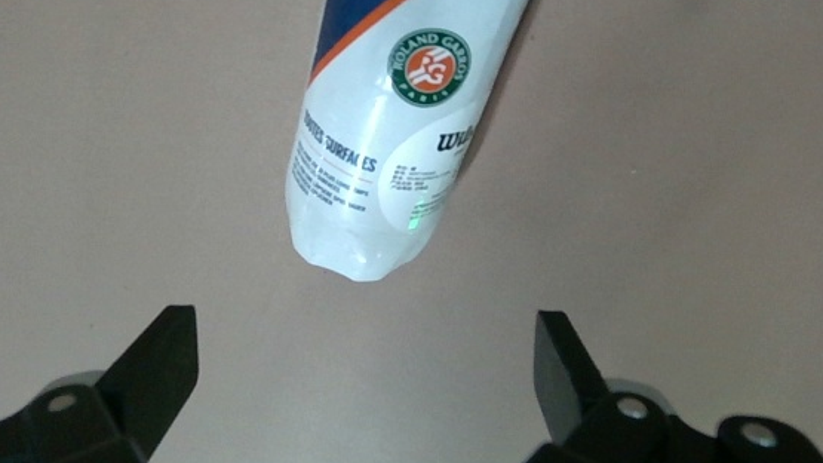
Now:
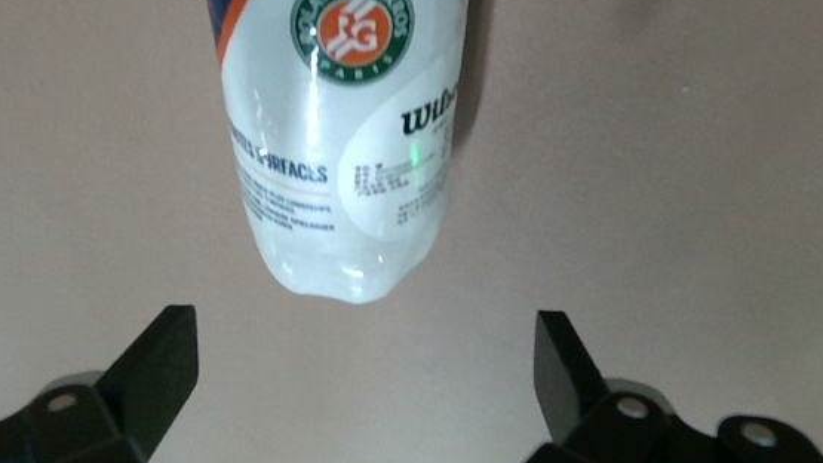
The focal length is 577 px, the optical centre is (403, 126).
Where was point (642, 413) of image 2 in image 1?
on the gripper
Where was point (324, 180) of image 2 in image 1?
[371, 170]
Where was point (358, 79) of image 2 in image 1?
[421, 102]
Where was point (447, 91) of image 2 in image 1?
[470, 127]
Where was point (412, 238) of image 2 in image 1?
[414, 235]
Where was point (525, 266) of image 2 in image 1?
[479, 295]
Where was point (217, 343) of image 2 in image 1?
hidden
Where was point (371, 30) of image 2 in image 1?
[441, 71]
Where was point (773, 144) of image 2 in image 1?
[688, 228]
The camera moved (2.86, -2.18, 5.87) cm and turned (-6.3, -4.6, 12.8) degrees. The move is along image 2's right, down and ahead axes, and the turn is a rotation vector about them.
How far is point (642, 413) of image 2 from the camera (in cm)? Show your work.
Match in image 1: it moves with the camera, so can't triangulate
Estimated depth ≈ 10.3 cm
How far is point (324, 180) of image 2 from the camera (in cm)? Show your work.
Match in image 1: (371, 170)
Lens distortion: small
Without the rotation = (371, 170) rotated by (6.3, 4.6, -12.8) degrees = (420, 108)
Parallax in x = 420 − 324 = 96 px
Pixels from centre = 420 − 403 = 17 px
Depth = (focal length × move right − pixels from centre × move ahead) / parallax = (577 × 2.86 − 17 × 5.87) / 96 = (1650.22 − 99.79) / 96 = 1550.43 / 96 = 16.2 cm
